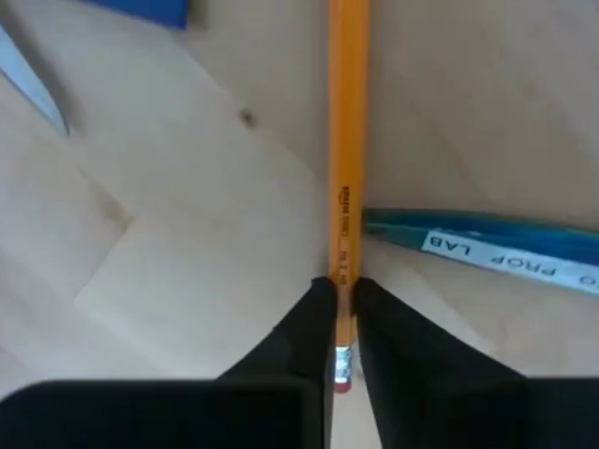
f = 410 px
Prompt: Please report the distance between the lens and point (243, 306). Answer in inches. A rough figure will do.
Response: 5in.

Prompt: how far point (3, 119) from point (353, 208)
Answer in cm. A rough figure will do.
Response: 10cm.

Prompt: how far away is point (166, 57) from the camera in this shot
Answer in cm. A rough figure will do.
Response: 9cm.

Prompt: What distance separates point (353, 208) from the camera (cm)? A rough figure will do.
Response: 9cm.

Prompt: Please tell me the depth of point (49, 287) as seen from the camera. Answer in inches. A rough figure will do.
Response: 5in.

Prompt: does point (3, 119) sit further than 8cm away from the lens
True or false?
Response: True.

